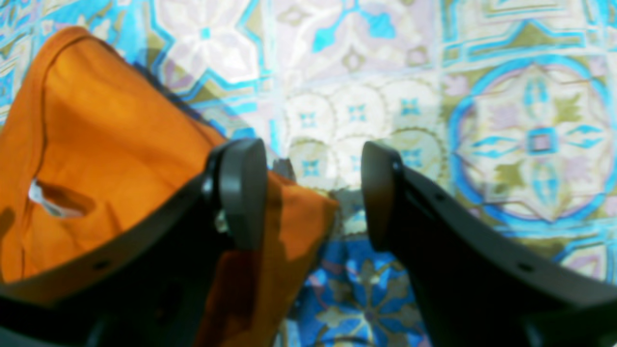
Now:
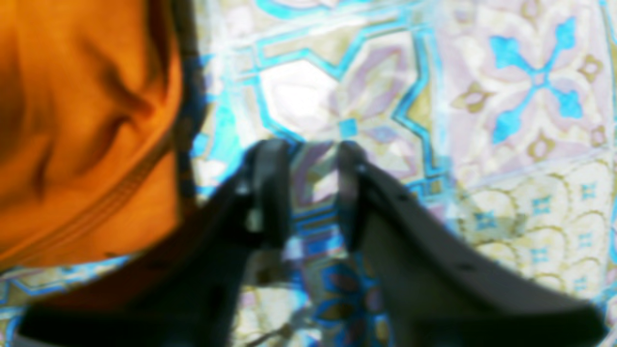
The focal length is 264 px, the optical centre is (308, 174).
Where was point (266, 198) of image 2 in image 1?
moved
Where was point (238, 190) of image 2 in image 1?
on the gripper
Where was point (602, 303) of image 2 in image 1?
out of view
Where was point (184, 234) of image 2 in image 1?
on the gripper
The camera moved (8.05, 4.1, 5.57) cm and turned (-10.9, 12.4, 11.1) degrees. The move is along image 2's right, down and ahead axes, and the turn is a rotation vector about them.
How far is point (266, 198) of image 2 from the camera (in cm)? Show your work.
Same point in image 1: it moved, so can't triangulate
Estimated depth ~ 8.8 cm
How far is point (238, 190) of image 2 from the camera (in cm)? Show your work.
Same point in image 1: it moves with the camera, so can't triangulate
Estimated depth ~ 8.5 cm
